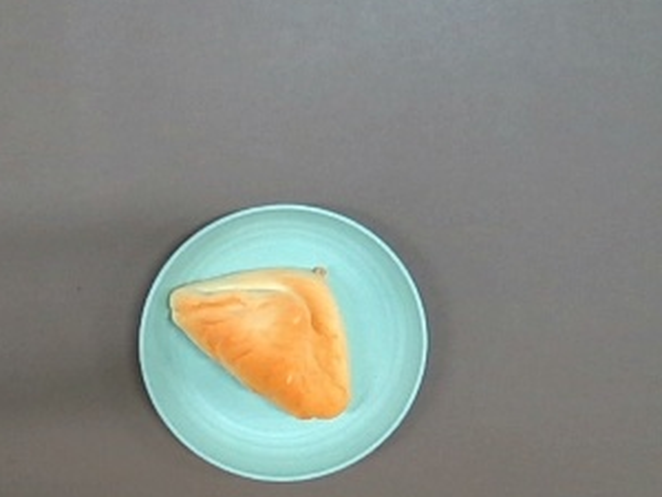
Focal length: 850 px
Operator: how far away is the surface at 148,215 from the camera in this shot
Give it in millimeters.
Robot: 587 millimeters
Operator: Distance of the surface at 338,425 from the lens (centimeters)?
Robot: 61.4 centimeters
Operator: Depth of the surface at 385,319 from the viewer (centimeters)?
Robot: 60.5 centimeters
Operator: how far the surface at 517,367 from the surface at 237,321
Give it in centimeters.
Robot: 21.3 centimeters
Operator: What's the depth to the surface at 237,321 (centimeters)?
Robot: 56.5 centimeters
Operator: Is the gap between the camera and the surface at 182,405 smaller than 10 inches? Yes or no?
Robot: No
